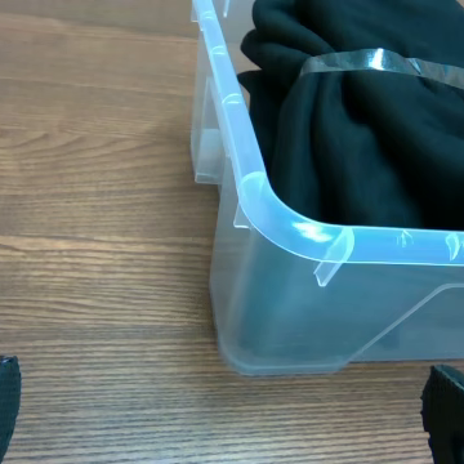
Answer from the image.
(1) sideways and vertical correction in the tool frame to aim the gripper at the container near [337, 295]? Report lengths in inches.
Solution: Right: 1.9 in, then down: 1.0 in.
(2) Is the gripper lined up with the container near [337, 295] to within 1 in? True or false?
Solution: False.
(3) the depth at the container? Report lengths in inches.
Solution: Approx. 6.8 in.
